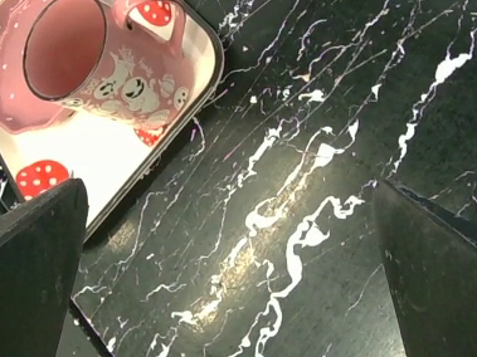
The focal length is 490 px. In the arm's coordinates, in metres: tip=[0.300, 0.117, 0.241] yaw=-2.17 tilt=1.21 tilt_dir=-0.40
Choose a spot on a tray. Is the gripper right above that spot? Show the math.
Tray: pixel (101, 151)
Spot straight below the gripper: (384, 234)
Error right in the picture ≈ -0.265 m
Error up in the picture ≈ 0.092 m
Picture right, in the arm's axes = (cos(yaw), sin(yaw)) = (cos(-2.17), sin(-2.17)) = (-0.564, -0.826)
Picture up, in the arm's axes = (-sin(yaw), cos(yaw)) = (0.826, -0.564)
Move = error right * picture right + error up * picture up = -0.265 * (-0.564, -0.826) + 0.092 * (0.826, -0.564) = (0.225, 0.167) m
New position = tip + move = (0.300, 0.117) + (0.225, 0.167) = (0.525, 0.284) m
Length of the move = sqrt(0.225^2 + 0.167^2) = 0.280 m
Lined up (within 0.02 m)? 0.280 >= 0.02, so no
